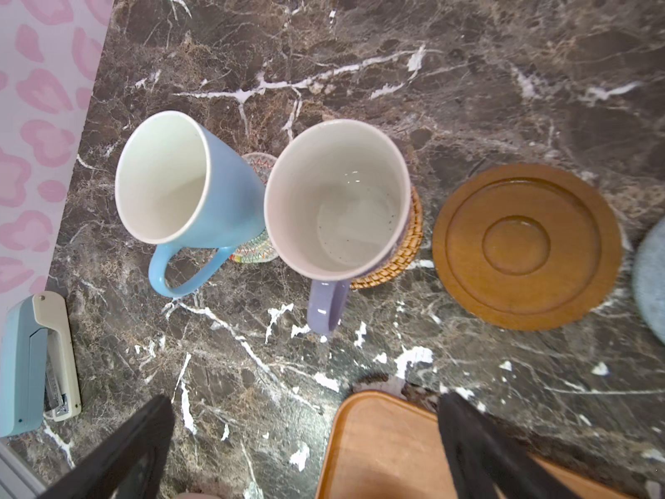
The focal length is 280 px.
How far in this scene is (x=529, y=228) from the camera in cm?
21.3

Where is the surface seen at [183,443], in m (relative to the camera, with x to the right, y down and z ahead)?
(-0.158, 0.192, 0.280)

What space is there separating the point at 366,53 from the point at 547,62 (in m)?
0.138

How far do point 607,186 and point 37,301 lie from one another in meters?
0.574

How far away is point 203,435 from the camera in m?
0.274

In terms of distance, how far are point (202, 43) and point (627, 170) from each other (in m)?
0.405

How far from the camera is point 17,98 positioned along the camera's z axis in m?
0.337

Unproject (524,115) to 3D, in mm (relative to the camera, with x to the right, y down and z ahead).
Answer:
(142, -94, 225)

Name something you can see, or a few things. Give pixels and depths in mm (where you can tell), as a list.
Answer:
- lavender mug (338, 198)
- woven tan rattan coaster (395, 263)
- tapered light blue mug (184, 185): 228 mm

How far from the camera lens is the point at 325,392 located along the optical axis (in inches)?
9.71

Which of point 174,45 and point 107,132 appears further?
point 107,132

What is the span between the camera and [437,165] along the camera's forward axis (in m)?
0.238

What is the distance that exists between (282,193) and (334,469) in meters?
0.217

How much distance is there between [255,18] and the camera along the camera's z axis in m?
0.297

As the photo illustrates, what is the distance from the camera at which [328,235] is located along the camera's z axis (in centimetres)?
24.4

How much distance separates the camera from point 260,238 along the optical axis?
26.8 centimetres

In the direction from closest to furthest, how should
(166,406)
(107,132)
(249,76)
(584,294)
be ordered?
(166,406) < (584,294) < (249,76) < (107,132)

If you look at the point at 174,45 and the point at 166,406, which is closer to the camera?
the point at 166,406
